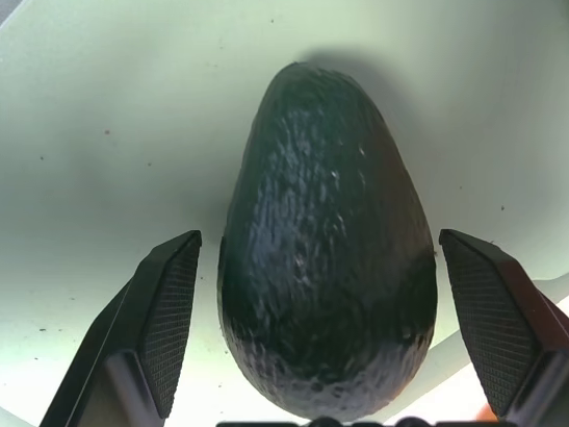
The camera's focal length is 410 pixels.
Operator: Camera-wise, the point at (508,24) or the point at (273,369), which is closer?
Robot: The point at (273,369)
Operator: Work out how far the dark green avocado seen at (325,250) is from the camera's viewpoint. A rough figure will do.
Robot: 10 cm
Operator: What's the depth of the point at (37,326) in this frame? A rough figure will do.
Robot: 15 cm
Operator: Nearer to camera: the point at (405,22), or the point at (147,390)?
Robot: The point at (147,390)
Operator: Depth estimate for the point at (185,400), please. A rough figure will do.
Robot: 18 cm
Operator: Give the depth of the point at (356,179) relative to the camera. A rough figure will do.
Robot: 10 cm
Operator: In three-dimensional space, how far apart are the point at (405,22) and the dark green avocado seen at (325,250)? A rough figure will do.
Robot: 8 cm
